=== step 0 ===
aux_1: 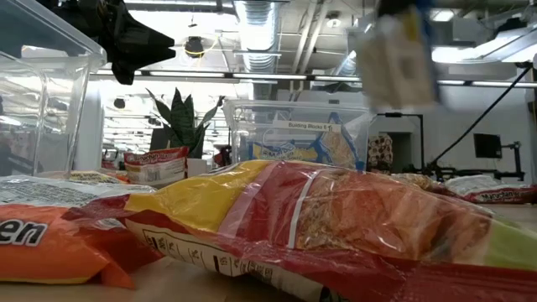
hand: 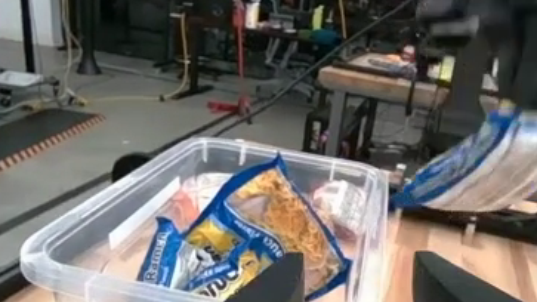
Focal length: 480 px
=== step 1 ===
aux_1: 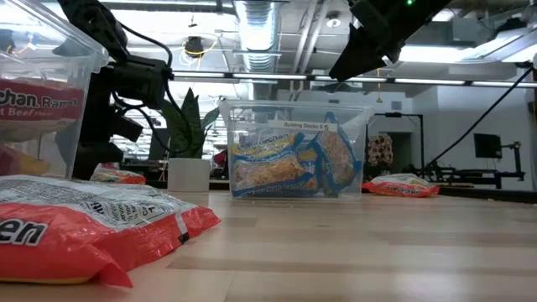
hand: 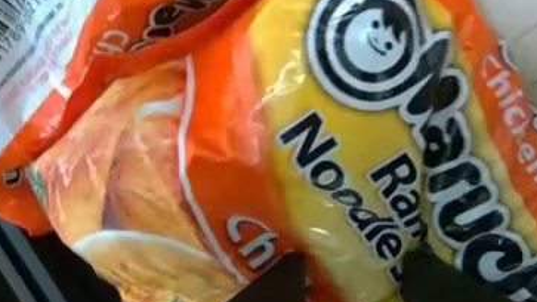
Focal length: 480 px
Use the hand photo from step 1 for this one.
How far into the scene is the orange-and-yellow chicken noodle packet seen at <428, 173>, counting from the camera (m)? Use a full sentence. The camera is separated from the orange-and-yellow chicken noodle packet seen at <428, 173> by 0.09 metres.
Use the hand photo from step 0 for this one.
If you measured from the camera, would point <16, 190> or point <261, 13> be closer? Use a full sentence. Comparing how far point <16, 190> and point <261, 13> are from the camera, the nearer is point <16, 190>.
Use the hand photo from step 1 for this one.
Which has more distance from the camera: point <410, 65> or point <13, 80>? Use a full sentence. Of point <13, 80> and point <410, 65>, the more remote from the camera is point <13, 80>.
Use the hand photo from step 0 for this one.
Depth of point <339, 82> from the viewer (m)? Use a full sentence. Point <339, 82> has a depth from the camera of 2.18 metres.
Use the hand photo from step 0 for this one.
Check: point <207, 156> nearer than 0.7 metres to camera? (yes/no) yes
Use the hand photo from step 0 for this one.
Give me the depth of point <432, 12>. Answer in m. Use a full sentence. Point <432, 12> is at a depth of 0.39 metres.
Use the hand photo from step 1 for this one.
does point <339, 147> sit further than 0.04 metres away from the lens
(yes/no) yes
